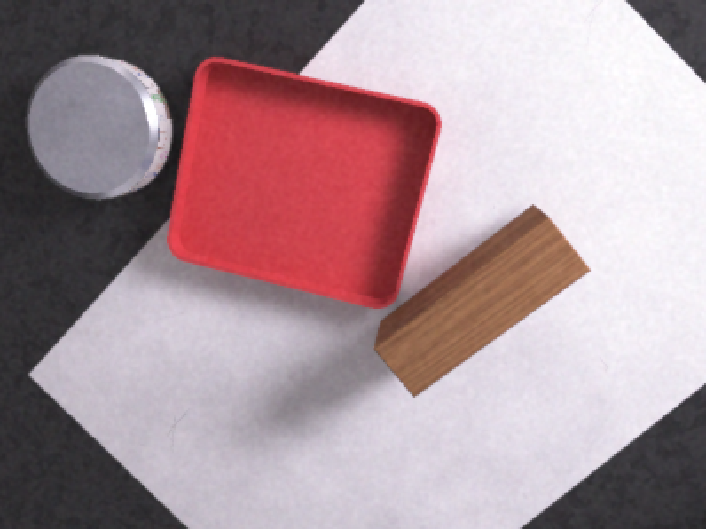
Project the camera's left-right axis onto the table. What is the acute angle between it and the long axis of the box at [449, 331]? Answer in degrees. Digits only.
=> 39
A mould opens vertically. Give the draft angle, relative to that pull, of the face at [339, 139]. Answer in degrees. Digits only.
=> 90
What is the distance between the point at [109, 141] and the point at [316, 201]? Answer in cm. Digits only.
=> 13
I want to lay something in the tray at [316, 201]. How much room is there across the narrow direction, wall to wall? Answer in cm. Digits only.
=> 12
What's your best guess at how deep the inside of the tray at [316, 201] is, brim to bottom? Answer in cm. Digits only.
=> 2
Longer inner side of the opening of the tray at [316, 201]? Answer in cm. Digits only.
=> 14
